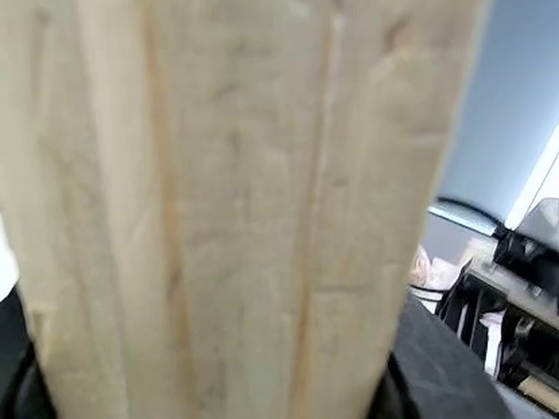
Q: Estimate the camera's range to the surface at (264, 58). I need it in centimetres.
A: 4.0 centimetres.
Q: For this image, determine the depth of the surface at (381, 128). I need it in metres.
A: 0.045 metres.
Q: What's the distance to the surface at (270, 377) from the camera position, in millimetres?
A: 57 millimetres.
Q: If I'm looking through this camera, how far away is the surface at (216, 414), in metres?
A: 0.059 metres.
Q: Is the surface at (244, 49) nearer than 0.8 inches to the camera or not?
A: No.
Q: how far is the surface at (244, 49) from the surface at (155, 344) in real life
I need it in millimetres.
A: 39 millimetres.
